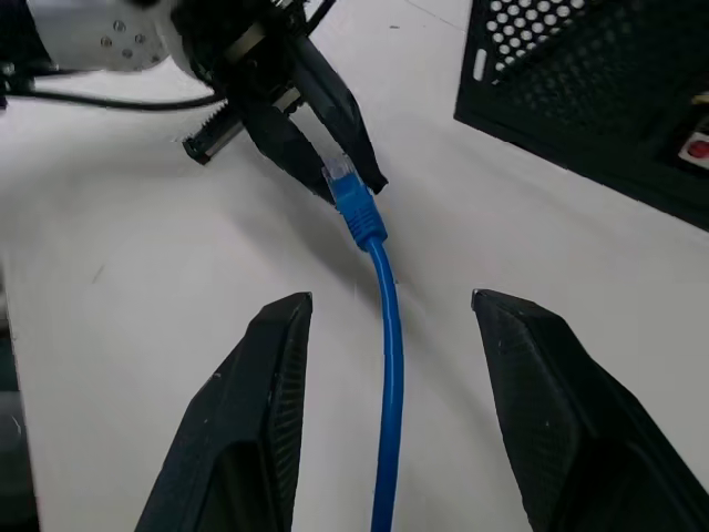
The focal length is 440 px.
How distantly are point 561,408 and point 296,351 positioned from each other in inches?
1.79

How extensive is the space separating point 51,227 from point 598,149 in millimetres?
321

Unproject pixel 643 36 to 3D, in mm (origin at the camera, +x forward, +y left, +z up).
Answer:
(204, -139, 109)

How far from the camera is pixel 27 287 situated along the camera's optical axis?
22.7cm

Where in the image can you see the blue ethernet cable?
(390, 331)

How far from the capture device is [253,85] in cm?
18.0

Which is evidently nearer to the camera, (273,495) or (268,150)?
(273,495)

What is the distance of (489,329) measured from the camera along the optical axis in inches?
3.77

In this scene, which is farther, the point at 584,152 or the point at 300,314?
the point at 584,152

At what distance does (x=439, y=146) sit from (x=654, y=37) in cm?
12.4

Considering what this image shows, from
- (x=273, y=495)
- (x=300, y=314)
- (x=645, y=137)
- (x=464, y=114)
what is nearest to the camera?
(x=273, y=495)

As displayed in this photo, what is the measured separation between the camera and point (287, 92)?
0.598 ft

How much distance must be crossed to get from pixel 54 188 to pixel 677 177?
362 mm

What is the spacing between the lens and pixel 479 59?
268 mm

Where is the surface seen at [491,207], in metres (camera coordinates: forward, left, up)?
(0.253, -0.082, 0.034)

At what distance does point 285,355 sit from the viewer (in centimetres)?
7.4

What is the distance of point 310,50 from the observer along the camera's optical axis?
0.588ft

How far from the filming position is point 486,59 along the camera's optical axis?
0.265 metres
